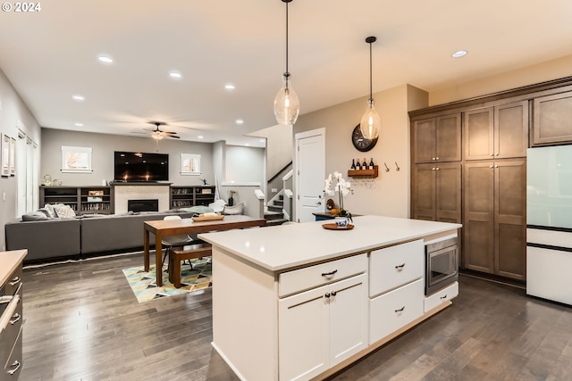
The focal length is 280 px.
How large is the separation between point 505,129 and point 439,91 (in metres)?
1.40

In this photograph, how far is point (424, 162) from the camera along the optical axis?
4.23 m

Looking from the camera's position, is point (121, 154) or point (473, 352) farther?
point (121, 154)

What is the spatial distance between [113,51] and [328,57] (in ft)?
8.16

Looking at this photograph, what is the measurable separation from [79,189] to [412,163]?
347 inches

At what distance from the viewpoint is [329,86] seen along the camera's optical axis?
14.3 ft

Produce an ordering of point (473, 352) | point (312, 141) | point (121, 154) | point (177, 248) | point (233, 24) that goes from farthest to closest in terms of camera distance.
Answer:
1. point (121, 154)
2. point (312, 141)
3. point (177, 248)
4. point (233, 24)
5. point (473, 352)

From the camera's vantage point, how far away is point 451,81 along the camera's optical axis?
4.23 metres

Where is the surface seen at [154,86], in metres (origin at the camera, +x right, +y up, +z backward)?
(-2.07, 1.63, -4.38)

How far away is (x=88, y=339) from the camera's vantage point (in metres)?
2.32

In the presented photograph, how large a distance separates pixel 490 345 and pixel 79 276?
15.8ft

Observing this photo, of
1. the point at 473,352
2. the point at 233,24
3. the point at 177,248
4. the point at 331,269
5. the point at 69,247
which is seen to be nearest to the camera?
the point at 331,269

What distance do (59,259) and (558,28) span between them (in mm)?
7247

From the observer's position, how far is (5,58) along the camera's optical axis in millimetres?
3344

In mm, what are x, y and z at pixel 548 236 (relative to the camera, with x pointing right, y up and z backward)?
(2877, -500, -3059)

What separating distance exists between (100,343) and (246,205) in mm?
5639

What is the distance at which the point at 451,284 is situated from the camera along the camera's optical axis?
2.87m

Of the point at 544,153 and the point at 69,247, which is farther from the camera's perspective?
the point at 69,247

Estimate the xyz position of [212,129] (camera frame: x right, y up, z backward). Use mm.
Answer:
(-2082, 1716, -7875)

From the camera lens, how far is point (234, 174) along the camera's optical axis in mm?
10328

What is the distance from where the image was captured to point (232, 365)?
190 centimetres

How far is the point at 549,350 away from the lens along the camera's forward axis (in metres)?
2.18
